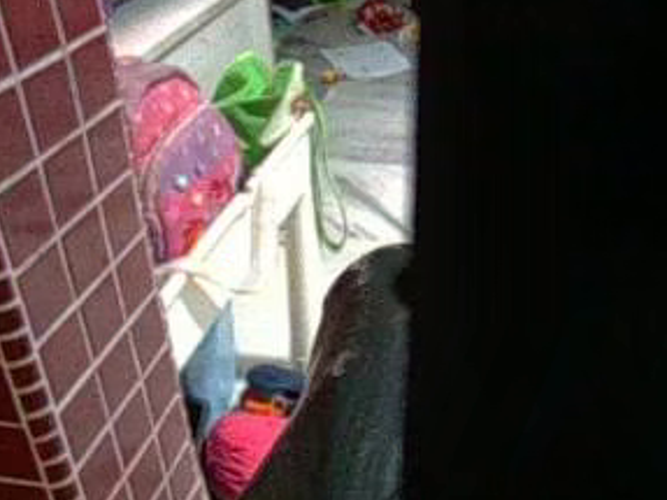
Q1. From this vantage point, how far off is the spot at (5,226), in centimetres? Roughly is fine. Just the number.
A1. 56

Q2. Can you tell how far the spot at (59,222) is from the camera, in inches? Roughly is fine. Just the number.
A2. 24

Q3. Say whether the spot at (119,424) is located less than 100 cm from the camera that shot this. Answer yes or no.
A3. yes

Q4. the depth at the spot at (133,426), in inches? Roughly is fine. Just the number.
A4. 28

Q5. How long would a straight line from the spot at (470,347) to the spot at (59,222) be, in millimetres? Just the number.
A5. 579

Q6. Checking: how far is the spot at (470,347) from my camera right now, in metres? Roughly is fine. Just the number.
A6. 0.05

